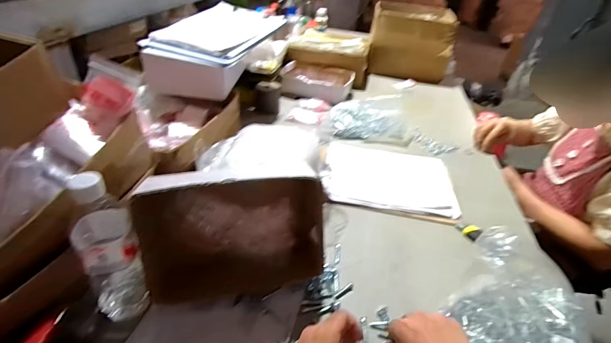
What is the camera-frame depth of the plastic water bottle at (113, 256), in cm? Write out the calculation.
Opposite edges: (83, 171), (129, 319)
Real span across the view ≈ 20.0 cm
Span in the image = sqrt((129 - 83)^2 + (319 - 171)^2) = 155 px
Focal length ≈ 330 px
Distance = focal length * real span / span in the image = 330 * 20.0 / 155 = 42.6 cm
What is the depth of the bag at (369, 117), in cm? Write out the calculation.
Opposite edges: (327, 121), (406, 121)
Real span across the view ≈ 23.4 cm
Span in the image = 406 - 327 = 79 px
Distance = focal length * real span / span in the image = 330 * 23.4 / 79 = 97.7 cm
